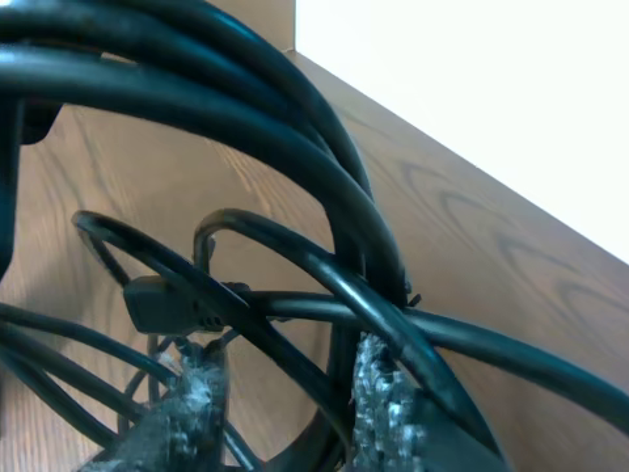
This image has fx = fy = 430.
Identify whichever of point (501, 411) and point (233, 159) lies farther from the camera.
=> point (233, 159)
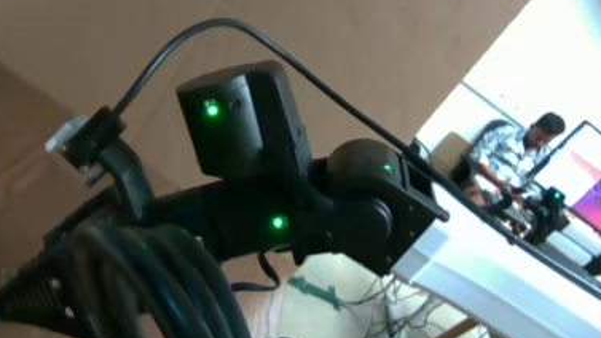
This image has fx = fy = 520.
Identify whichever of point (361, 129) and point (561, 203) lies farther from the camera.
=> point (561, 203)
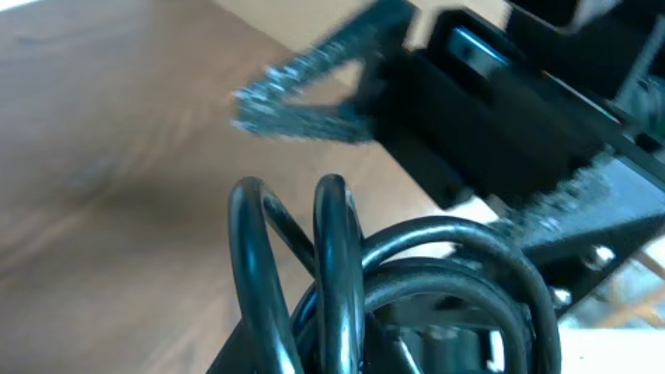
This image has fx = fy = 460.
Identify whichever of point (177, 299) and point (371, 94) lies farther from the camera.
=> point (177, 299)
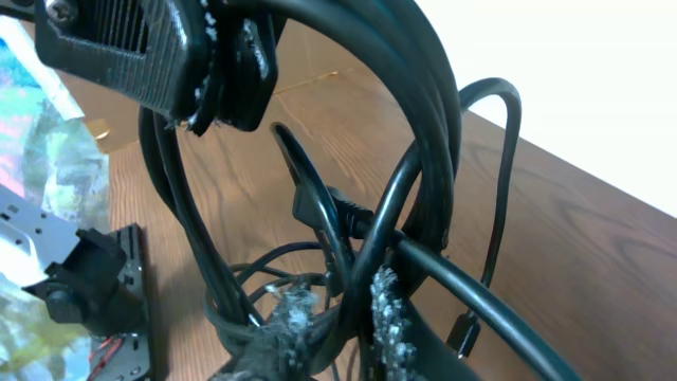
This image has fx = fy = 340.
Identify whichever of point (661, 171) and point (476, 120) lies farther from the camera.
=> point (476, 120)
